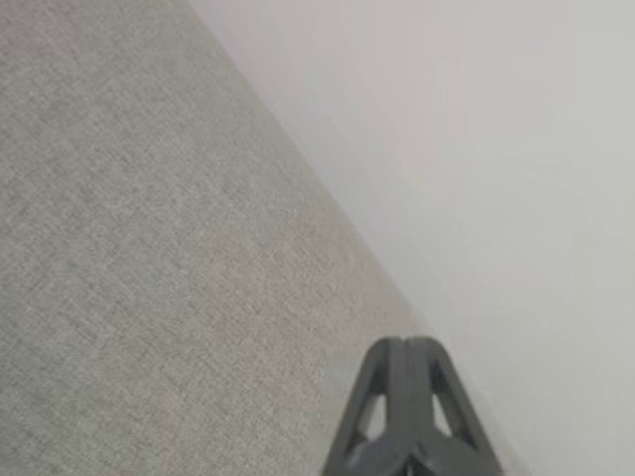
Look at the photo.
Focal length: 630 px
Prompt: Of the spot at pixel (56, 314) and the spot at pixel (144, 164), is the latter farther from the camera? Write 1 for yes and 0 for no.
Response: 1

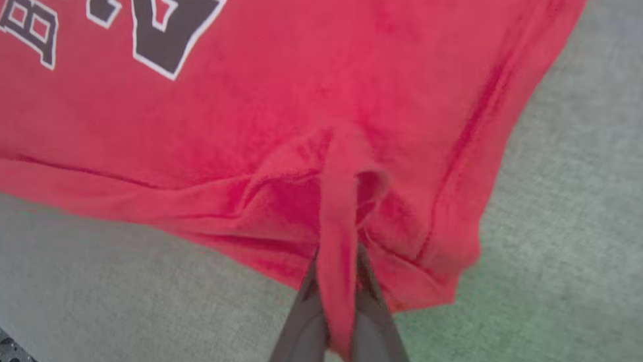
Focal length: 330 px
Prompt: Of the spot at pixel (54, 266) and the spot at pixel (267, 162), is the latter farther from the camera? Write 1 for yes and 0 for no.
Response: 0

